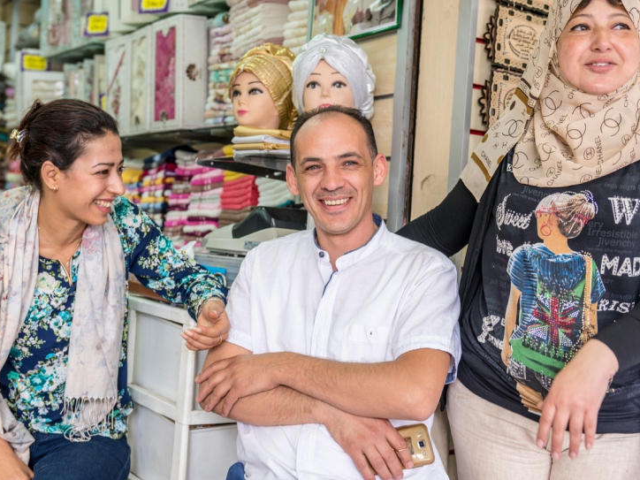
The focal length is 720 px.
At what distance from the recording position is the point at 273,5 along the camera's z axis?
10.3ft

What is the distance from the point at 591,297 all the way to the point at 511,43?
39.9 inches

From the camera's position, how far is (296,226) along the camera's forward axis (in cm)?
252

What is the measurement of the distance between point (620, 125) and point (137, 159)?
369cm

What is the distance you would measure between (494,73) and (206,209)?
1.77 meters

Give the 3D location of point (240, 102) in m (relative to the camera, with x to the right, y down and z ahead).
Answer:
(-0.28, -0.49, 2.53)

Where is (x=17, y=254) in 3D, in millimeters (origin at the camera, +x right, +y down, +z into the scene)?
(-825, 39, 1914)

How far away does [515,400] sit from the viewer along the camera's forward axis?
1.55 meters

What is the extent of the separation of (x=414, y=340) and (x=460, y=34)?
1.02 m

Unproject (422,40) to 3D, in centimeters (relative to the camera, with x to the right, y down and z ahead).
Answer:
(33, -64, 231)

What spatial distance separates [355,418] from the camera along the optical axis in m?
1.60

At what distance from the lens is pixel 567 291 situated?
1491 mm

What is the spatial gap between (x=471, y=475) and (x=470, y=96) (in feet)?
3.56

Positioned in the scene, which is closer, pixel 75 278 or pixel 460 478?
pixel 460 478

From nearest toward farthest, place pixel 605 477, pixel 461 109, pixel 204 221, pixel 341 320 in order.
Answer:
pixel 605 477, pixel 341 320, pixel 461 109, pixel 204 221

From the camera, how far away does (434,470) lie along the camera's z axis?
1.66 metres

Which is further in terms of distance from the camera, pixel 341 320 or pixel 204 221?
pixel 204 221

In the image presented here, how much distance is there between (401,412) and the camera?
1.54 metres

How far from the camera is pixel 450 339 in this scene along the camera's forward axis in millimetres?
1614

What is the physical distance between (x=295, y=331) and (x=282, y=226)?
749 millimetres

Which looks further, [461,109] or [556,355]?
[461,109]

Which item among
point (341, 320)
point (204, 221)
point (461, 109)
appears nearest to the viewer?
point (341, 320)

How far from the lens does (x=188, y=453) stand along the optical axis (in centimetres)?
204
